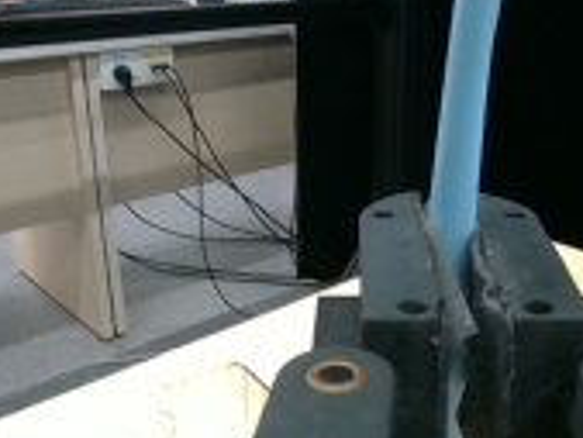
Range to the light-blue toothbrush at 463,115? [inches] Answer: The light-blue toothbrush at 463,115 sits about 3.7 in away.
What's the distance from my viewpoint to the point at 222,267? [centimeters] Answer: Depth: 212.5 cm.
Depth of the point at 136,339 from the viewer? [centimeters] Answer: Estimated at 181.6 cm.
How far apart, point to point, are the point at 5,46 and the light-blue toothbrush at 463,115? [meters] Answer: Just about 1.037 m.
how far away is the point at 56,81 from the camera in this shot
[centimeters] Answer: I'd estimate 155.9 cm.
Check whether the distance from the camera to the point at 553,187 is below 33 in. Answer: No.
